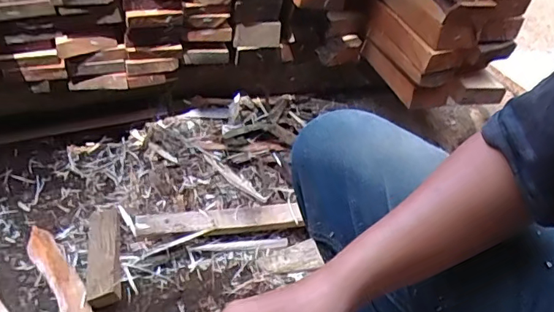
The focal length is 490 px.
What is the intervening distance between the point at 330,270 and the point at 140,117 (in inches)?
40.82

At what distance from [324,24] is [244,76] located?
10.07 inches

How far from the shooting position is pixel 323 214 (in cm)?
49.8

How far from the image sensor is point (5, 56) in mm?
1040

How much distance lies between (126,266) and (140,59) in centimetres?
45.5

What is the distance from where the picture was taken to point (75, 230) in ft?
3.683

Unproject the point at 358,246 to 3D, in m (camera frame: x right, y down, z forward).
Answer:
(0.063, 0.069, 0.379)

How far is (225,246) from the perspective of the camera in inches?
45.71

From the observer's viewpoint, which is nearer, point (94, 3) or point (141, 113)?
point (94, 3)

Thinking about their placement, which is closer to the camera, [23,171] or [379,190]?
[379,190]

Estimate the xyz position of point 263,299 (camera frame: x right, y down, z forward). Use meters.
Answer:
(-0.009, 0.107, 0.378)

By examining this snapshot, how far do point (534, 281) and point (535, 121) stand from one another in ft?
0.545

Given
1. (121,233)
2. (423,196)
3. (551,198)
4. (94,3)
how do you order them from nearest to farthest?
(551,198) < (423,196) < (94,3) < (121,233)

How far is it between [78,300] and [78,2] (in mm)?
586

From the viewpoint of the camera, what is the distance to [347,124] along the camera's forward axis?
19.97 inches

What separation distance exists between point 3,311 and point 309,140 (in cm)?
36.2

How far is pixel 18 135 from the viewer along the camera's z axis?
1.230 m

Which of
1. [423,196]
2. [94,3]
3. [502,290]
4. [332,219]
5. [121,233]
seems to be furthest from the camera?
[121,233]

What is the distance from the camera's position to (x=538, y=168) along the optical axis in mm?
347

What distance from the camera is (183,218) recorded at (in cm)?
114.2

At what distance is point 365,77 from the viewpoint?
4.924 ft

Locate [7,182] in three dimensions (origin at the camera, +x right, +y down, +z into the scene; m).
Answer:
(-0.615, 0.058, 1.166)

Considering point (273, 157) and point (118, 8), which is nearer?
point (118, 8)
